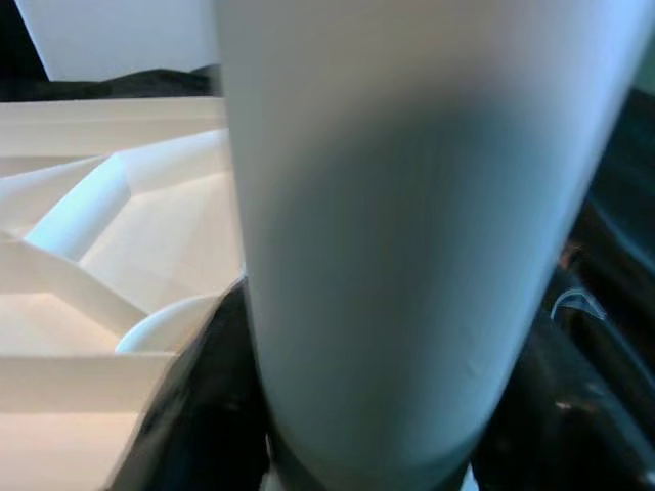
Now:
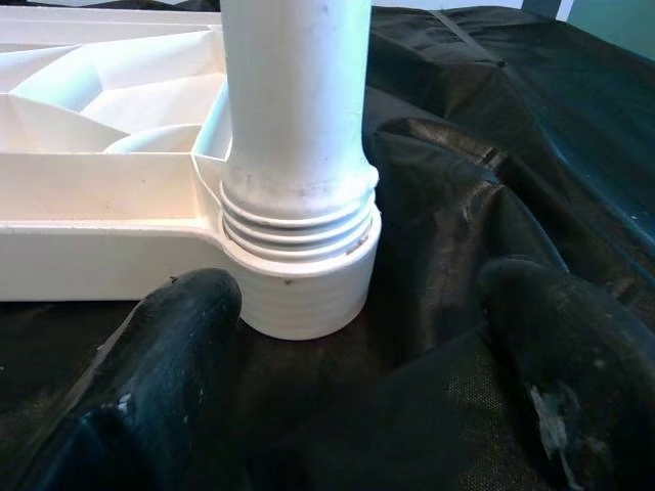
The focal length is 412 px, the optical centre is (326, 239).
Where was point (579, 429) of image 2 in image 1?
on the gripper
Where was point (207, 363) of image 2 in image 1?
on the gripper
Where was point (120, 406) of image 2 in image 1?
on the gripper
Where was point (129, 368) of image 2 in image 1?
on the gripper
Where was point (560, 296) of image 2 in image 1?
on the gripper
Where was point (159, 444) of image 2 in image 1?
on the gripper
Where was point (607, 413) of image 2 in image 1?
on the gripper
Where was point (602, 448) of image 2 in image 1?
on the gripper
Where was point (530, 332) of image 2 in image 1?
on the gripper
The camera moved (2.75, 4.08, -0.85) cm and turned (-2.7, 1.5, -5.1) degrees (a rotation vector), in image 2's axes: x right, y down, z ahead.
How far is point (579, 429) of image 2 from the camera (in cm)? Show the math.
Same point in image 1: it moves with the camera, so can't triangulate
Depth ~ 6.4 cm
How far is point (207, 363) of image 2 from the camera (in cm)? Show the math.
Same point in image 1: it moves with the camera, so can't triangulate
Depth ~ 7.5 cm
